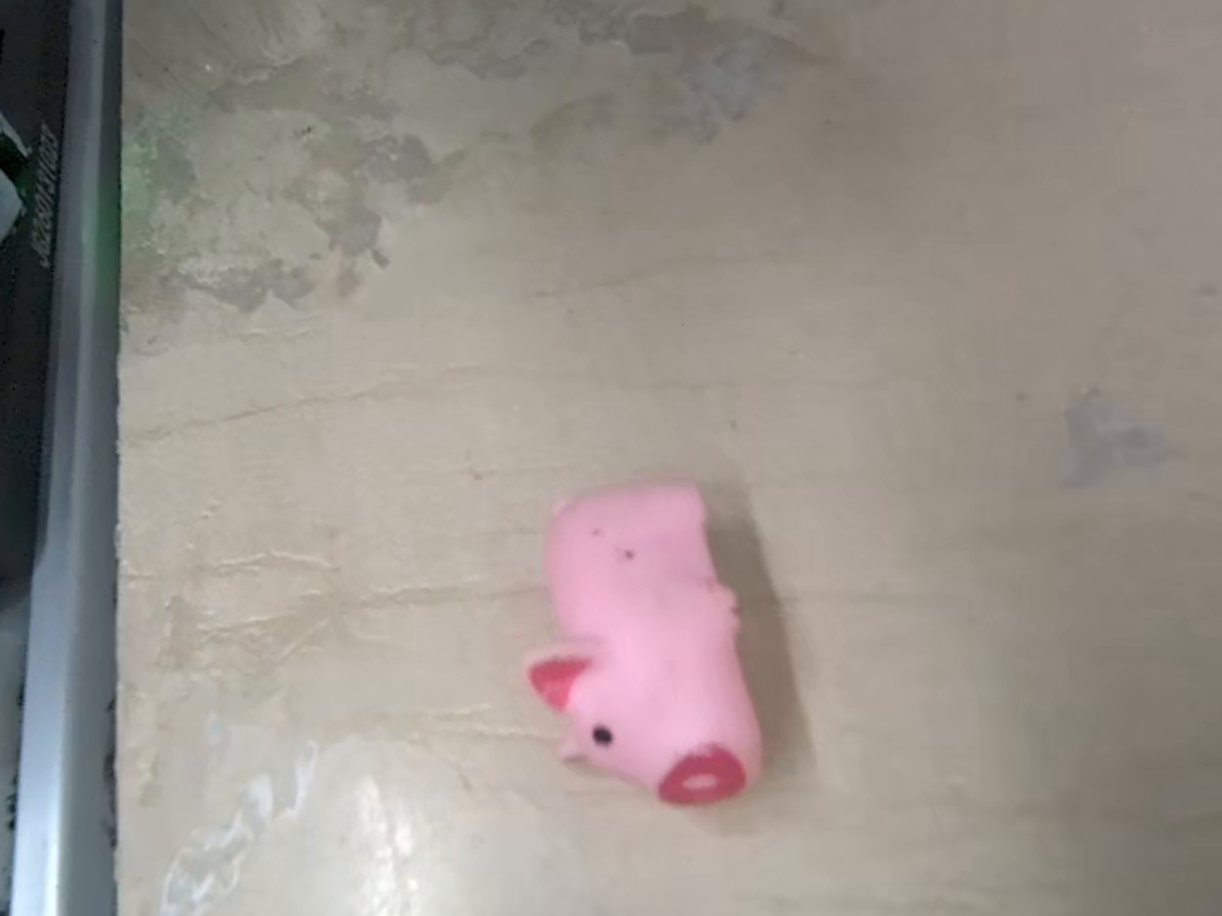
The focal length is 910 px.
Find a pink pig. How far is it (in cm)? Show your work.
Location: (644, 681)
Opposite edges: (605, 492), (661, 796)
Apparent size = √((661 − 605)² + (796 − 492)²) = 309 px
Physical size ≈ 4.1 cm
Distance = focal length × physical size ÷ apparent size = 910 × 4.1 ÷ 309 = 12.1 cm
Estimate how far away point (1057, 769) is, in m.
0.130
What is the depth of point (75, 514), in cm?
18.7
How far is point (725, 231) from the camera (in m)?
0.182
